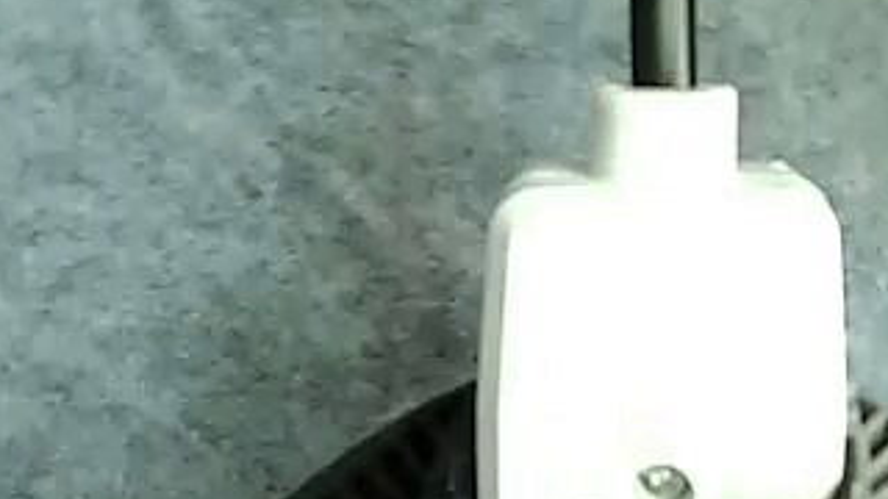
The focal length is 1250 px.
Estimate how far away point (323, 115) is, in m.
0.15
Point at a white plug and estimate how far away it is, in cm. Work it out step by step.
Location: (664, 328)
Edge pixels: (478, 415), (844, 424)
Size in the image = √((844 − 478)² + (424 − 415)²) = 366 px
Physical size ≈ 3.1 cm
Distance = focal length × physical size / size in the image = 1250 × 3.1 / 366 = 10.6 cm
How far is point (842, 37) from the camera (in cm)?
14.8
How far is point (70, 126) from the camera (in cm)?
14.6
